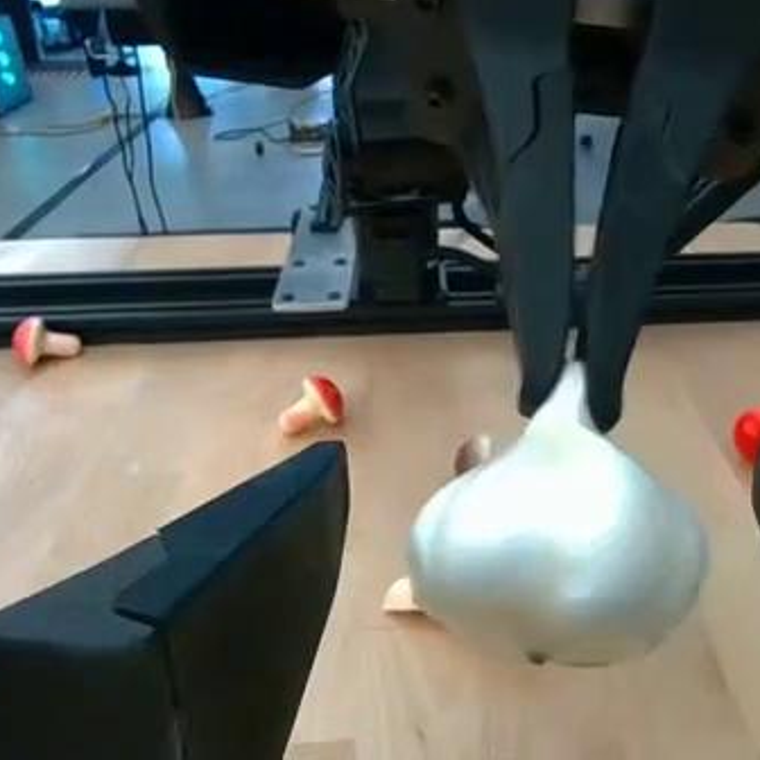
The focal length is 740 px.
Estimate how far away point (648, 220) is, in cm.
10.7
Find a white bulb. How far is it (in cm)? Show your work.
Location: (562, 546)
Edges: (476, 468), (655, 647)
Span in the image = √((655 - 476)² + (647 - 468)²) = 253 px
Real span ≈ 3.0 cm
Depth = focal length × real span / span in the image = 740 × 3.0 / 253 = 8.8 cm
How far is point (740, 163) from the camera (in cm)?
14.3
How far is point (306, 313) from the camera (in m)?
0.482
